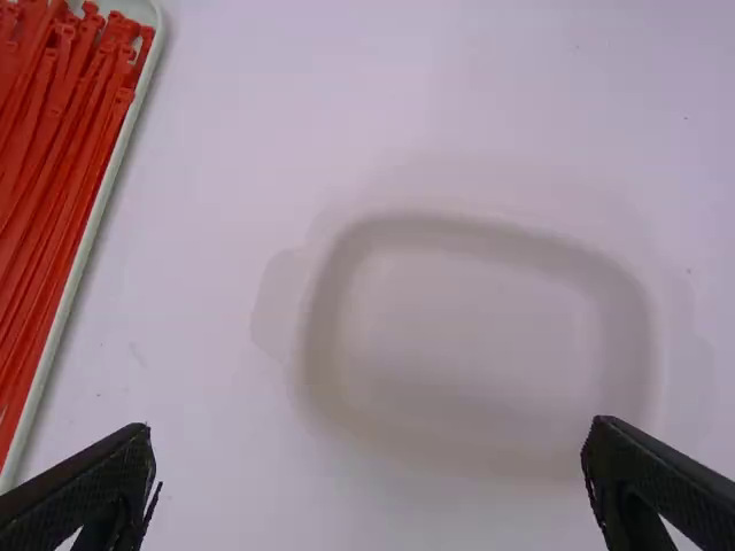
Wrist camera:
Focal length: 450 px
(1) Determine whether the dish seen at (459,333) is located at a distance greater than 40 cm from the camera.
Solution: nope
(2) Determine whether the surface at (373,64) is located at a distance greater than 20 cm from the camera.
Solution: yep
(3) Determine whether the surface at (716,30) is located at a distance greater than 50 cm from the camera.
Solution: nope
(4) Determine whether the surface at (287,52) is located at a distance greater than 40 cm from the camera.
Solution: nope
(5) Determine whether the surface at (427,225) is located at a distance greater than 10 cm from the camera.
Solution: yep
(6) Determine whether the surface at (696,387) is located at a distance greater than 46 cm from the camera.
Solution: nope
